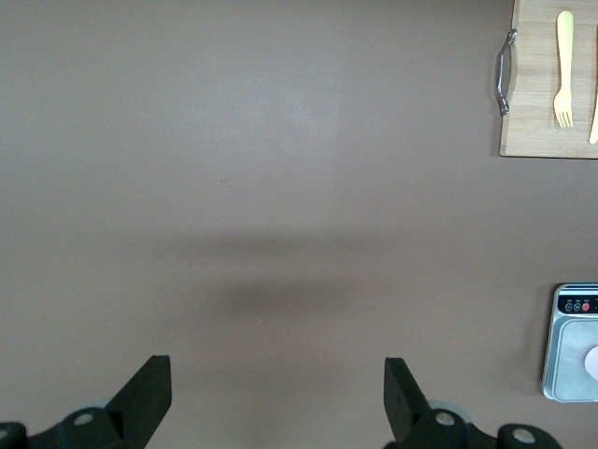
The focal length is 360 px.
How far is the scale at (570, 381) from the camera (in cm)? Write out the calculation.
Actual size ≈ 20.0 cm
Opposite edges: (570, 283), (570, 401)
Apparent size = 401 - 283 = 118 px
Depth = focal length * actual size / apparent size = 360 * 20.0 / 118 = 61.0 cm
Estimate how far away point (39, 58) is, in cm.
48.2
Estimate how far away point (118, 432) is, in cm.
10.8
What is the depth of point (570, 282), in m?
0.59
